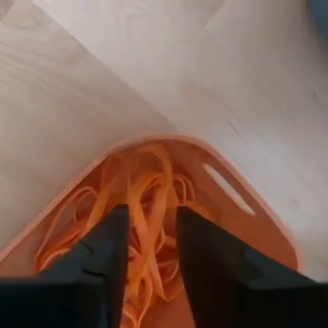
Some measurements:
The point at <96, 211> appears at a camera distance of 6 inches.
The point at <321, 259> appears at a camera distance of 8 inches.
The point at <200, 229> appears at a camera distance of 3 inches.
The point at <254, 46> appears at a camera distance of 6 inches.
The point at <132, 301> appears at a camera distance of 6 inches.
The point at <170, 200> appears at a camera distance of 6 inches.
